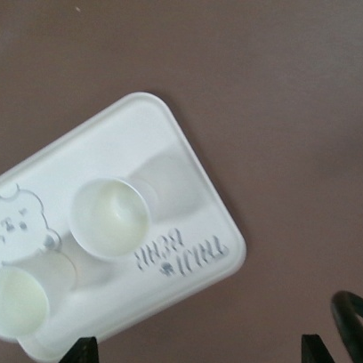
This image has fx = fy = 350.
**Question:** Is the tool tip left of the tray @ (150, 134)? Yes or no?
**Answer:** No.

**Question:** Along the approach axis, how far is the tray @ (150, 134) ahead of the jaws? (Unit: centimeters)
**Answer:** About 22.1 centimeters.

